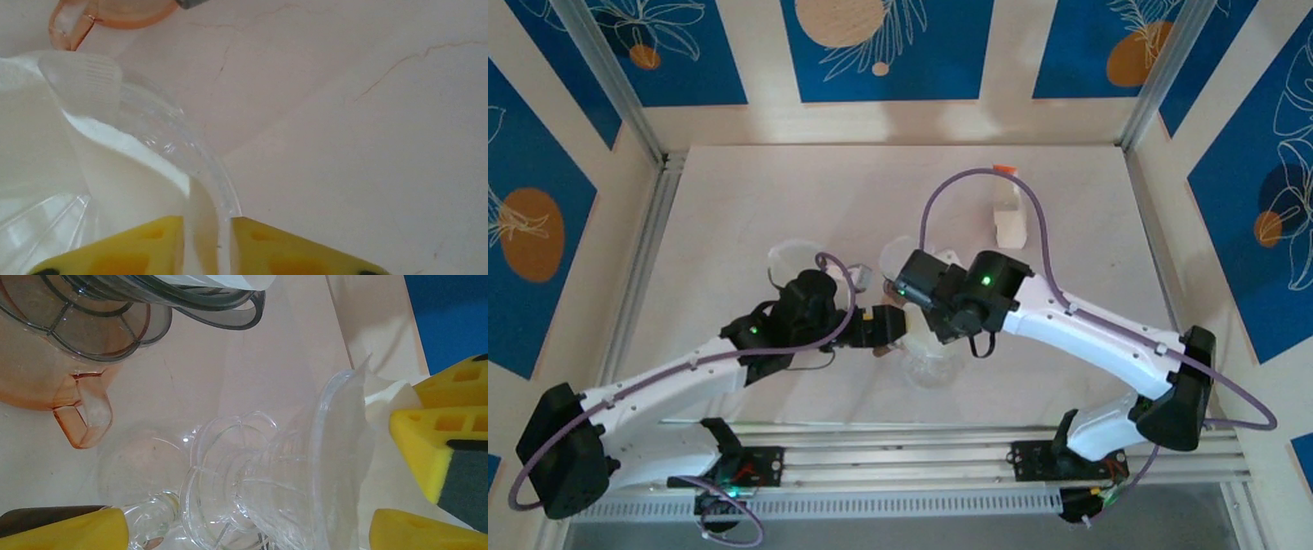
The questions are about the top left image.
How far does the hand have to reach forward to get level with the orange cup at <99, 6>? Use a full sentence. The along-axis distance from the fingertips to the orange cup at <99, 6> works out to 0.182 m.
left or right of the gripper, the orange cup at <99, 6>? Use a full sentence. To line up with the orange cup at <99, 6>, the gripper must shift left.
